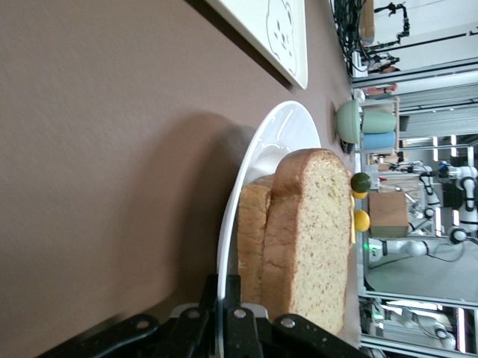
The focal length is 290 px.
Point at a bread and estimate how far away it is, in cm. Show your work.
Position in the image: (255, 201)
Opposite edges: (238, 237), (264, 239)
Size in pixels = √((264 − 238)² + (239 − 237)²) = 26 px
True size ≈ 1.5 cm
Distance from the camera = focal length × true size ÷ size in pixels = 290 × 1.5 ÷ 26 = 16.7 cm
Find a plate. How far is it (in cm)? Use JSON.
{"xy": [271, 24], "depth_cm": 30.3}
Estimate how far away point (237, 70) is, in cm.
23.2
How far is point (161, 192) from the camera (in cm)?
14.6
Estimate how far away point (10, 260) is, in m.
0.09
